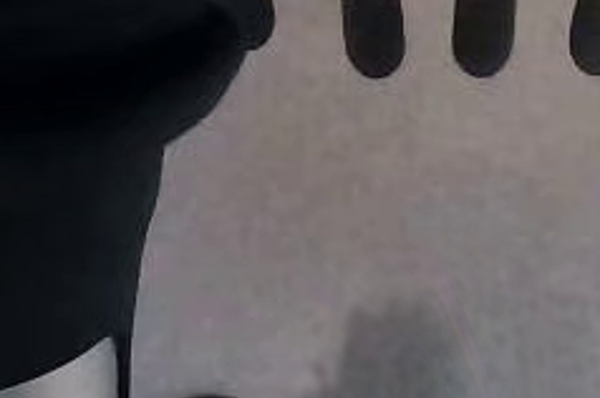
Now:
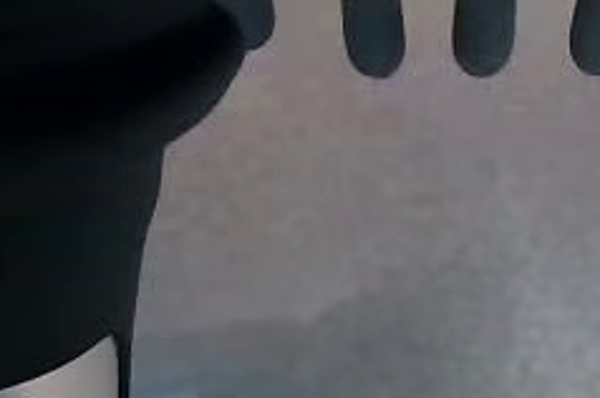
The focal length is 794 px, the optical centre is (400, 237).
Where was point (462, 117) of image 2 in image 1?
out of view
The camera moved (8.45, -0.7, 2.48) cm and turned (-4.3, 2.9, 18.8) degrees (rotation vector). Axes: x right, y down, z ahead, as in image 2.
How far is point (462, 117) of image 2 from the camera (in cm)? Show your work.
Match in image 1: out of view, so can't triangulate
Depth by eye ≈ 60.4 cm
